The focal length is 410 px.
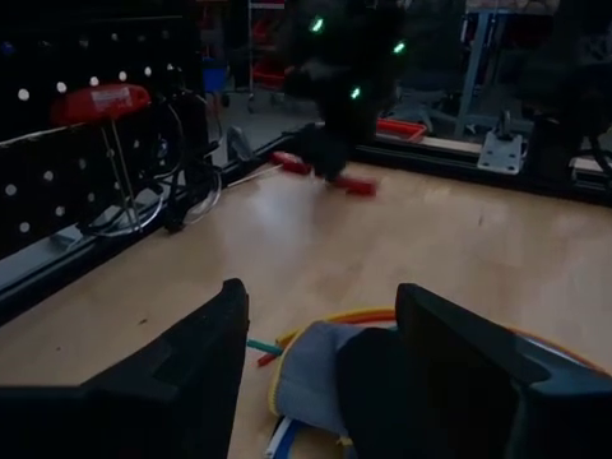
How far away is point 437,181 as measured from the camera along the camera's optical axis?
0.568 metres

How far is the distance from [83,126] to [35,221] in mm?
89

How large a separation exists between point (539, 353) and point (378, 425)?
0.491ft

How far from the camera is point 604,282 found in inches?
14.79

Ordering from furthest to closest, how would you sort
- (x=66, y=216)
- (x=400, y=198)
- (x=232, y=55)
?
(x=232, y=55), (x=400, y=198), (x=66, y=216)

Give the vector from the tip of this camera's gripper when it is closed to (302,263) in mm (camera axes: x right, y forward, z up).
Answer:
(-8, 275, -11)

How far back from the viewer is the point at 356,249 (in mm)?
411

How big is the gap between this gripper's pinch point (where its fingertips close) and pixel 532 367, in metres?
0.054

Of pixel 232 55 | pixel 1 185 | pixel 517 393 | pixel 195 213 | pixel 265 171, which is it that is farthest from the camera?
pixel 232 55

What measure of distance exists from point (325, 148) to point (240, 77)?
3.531 meters

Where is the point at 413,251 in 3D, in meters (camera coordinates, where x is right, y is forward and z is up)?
(0.105, 0.410, -0.022)

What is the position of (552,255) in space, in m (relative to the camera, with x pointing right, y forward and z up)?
(0.241, 0.411, -0.026)

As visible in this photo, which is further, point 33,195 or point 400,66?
point 400,66

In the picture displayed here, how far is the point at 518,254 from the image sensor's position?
0.412m

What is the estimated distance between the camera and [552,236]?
0.445 m

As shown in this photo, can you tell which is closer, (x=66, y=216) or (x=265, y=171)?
(x=66, y=216)

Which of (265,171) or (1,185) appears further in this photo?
(265,171)

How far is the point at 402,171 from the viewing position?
598mm

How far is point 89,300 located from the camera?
1.071ft

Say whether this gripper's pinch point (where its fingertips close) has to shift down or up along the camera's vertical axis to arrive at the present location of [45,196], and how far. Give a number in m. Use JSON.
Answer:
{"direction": "up", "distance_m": 0.047}

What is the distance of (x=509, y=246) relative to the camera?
1.389 ft

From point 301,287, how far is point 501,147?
0.423m

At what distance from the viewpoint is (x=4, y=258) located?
0.997 feet

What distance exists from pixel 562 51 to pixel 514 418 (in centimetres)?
52.3

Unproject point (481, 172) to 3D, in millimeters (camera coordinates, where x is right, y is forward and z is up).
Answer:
(234, 561, 76)

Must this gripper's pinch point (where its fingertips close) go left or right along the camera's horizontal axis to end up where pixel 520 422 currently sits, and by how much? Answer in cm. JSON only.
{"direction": "right", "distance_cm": 2.7}

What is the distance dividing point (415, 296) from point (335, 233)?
0.335 m
